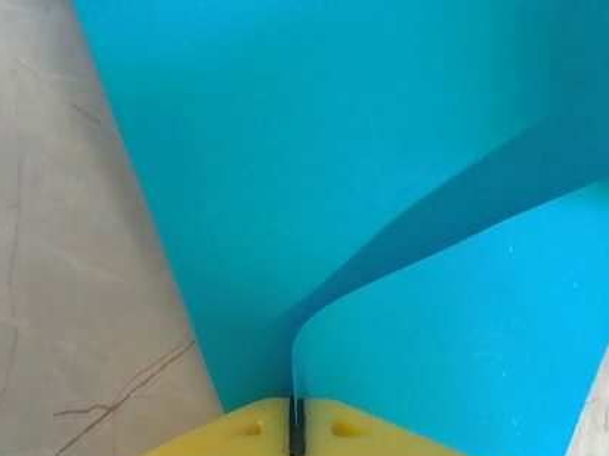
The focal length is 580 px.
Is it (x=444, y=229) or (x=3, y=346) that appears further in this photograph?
(x=444, y=229)

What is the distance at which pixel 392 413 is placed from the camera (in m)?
0.100

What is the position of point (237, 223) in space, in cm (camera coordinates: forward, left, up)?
(8.9, 1.0, 0.1)

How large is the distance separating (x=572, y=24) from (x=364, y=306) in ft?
0.214

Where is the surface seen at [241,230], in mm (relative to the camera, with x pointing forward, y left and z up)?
(90, 10, 0)

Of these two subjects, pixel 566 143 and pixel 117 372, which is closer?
pixel 117 372

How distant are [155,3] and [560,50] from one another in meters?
0.073

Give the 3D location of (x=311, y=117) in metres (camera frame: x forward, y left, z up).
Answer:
(0.092, -0.001, 0.018)

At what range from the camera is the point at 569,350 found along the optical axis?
0.370 feet

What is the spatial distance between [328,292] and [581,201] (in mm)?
53

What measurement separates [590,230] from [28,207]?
99 millimetres

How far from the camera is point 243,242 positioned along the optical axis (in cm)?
9.0

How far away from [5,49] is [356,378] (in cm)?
7.3

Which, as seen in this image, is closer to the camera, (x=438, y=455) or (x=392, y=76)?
(x=438, y=455)

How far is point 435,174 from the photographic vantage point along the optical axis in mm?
100

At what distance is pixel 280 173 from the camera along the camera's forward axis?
0.299 ft

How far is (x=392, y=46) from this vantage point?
0.096 metres

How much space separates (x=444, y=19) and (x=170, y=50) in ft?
0.153

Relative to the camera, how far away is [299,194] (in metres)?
0.092

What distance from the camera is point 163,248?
8.6 centimetres

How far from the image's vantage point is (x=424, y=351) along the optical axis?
0.333 ft
